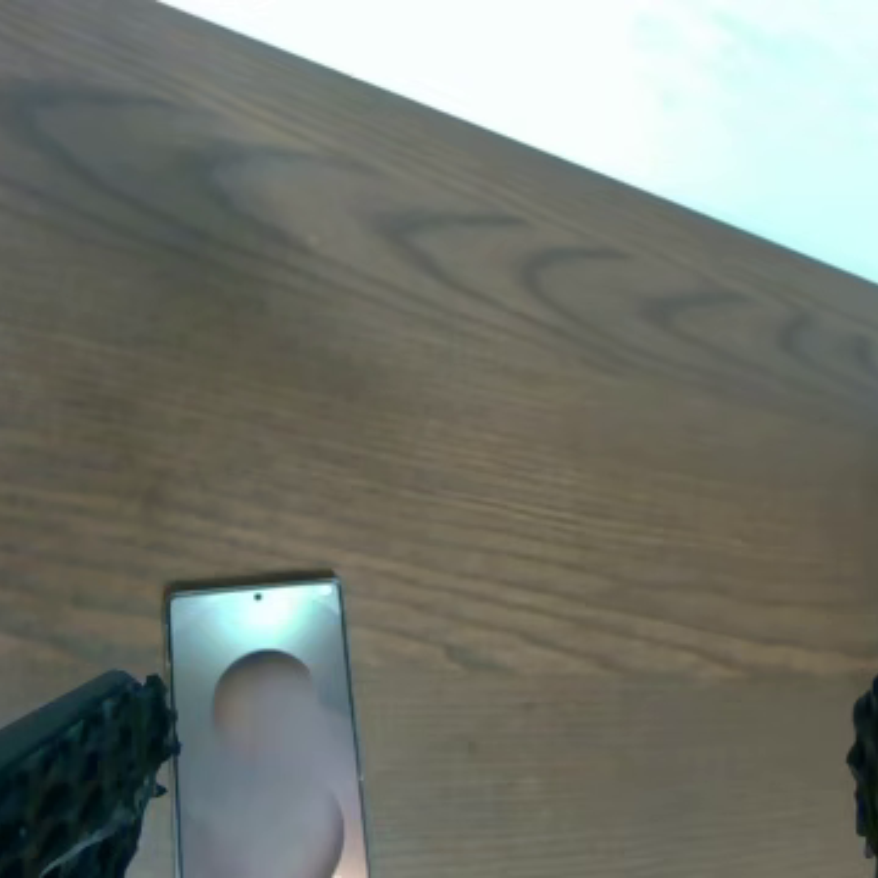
**Tell me the distance between the camera and the phone.**
~33.4 cm.

**The gripper must shift which way to line up with the phone, left or right?**
Left.

**As seen by the hand camera, should the hand move up or down to line up on the phone?**
Down.

